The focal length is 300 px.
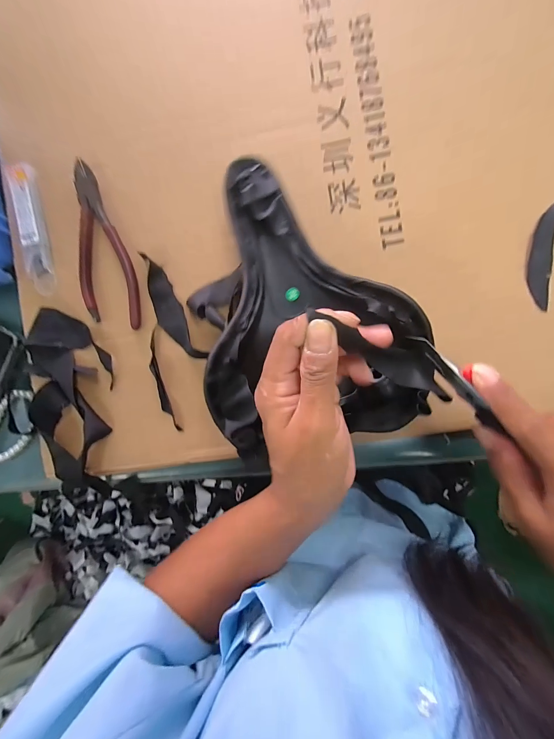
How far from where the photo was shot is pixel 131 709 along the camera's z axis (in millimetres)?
142

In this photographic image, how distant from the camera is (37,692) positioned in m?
0.16

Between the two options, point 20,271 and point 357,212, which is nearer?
point 357,212

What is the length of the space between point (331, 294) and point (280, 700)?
236 mm

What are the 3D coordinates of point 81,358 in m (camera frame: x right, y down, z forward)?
(-0.193, -0.011, 0.295)

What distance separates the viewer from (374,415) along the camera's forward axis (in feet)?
0.73

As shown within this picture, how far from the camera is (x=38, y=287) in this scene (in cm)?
30.2

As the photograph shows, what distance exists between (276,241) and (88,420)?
0.787 ft

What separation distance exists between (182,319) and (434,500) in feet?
1.34

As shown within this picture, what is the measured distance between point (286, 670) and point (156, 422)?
206 millimetres

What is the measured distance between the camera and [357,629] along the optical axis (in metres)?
0.17

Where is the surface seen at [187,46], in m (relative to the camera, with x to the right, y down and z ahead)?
(-0.114, -0.411, 0.377)

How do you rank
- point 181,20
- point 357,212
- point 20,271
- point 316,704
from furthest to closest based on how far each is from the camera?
1. point 181,20
2. point 20,271
3. point 357,212
4. point 316,704

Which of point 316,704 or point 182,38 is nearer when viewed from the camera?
point 316,704

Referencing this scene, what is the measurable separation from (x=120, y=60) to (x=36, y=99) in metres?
0.11

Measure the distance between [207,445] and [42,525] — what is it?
1315 mm

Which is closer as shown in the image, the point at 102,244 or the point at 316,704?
the point at 316,704

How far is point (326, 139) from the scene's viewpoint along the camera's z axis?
0.899ft

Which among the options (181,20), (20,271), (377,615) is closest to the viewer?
(377,615)

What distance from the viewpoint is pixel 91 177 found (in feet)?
0.95

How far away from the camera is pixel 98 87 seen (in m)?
0.35

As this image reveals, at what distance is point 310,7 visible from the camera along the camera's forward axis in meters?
0.28

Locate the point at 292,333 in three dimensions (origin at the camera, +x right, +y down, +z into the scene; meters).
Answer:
(0.009, -0.020, 0.164)
